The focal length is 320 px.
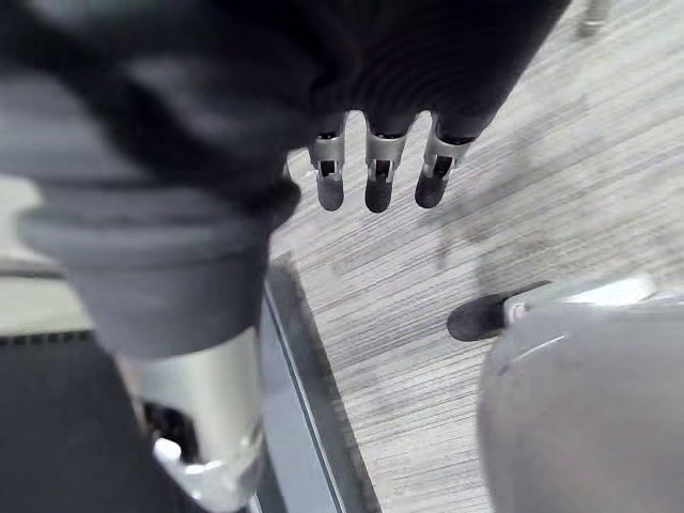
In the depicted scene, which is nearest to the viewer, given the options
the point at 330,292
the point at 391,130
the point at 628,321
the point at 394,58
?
the point at 394,58

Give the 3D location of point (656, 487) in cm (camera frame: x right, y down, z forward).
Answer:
(11.8, 8.0, 11.4)

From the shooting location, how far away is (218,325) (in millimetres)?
77

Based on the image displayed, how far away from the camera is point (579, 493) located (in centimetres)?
13.7

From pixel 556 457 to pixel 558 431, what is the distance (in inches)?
0.49

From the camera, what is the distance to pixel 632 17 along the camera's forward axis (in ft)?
1.60

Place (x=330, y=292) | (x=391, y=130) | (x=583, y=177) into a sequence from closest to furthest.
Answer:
(x=391, y=130) → (x=583, y=177) → (x=330, y=292)

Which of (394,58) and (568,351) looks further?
(568,351)

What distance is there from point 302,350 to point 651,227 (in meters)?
0.59

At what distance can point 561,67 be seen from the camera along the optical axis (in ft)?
1.72

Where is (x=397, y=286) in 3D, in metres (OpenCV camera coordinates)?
(0.121, 0.035, 0.622)

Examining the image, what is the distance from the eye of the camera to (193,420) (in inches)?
3.26

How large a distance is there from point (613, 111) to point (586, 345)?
51.8 cm

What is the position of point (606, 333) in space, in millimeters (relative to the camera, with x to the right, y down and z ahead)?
(148, 36, 176)

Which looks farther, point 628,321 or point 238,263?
point 628,321

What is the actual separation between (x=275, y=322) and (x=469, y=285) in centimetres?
34.5

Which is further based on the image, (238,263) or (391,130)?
(391,130)

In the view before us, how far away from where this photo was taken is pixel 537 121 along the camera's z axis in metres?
0.54

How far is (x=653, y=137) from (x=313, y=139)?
0.66 meters

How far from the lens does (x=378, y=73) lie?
0.07 metres

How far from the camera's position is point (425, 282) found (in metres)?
0.60

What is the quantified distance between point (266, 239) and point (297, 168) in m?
0.67

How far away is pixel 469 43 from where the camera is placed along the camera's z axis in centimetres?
6.3
